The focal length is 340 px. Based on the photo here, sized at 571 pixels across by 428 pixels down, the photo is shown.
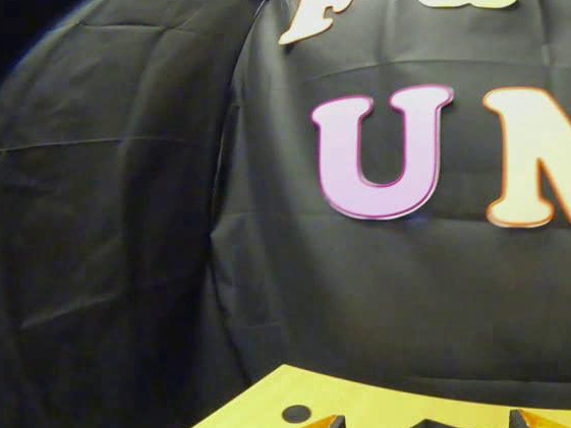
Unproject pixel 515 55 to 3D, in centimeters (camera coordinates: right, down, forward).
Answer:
(40.3, -42.0, 51.7)

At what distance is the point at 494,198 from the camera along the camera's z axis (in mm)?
504

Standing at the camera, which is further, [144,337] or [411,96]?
[144,337]

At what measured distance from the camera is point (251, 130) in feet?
2.80

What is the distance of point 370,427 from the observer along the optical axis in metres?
0.38

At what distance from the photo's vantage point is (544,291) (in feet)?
1.41

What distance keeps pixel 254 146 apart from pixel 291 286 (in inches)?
15.62

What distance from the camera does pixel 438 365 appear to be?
530mm

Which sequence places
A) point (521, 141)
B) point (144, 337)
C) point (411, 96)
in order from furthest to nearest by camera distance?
point (144, 337) > point (411, 96) > point (521, 141)

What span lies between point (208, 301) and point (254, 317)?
6.46 inches

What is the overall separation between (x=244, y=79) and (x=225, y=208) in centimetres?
41.7

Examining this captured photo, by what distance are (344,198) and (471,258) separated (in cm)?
28.4

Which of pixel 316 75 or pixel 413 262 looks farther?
pixel 316 75

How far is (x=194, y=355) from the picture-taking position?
85.4 centimetres

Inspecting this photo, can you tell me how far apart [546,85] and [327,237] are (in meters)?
0.57

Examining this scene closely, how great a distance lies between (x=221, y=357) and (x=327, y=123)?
74.0 centimetres

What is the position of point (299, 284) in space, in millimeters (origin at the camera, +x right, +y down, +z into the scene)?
(30, 172, 725)

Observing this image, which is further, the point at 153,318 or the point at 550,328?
the point at 153,318

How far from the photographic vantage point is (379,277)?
615 millimetres

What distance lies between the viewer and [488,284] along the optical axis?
49.2 centimetres

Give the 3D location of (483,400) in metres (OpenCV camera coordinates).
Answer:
(0.366, 0.403, 0.466)

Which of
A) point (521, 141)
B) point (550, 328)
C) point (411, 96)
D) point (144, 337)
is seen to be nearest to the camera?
point (550, 328)

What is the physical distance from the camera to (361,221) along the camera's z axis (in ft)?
2.12
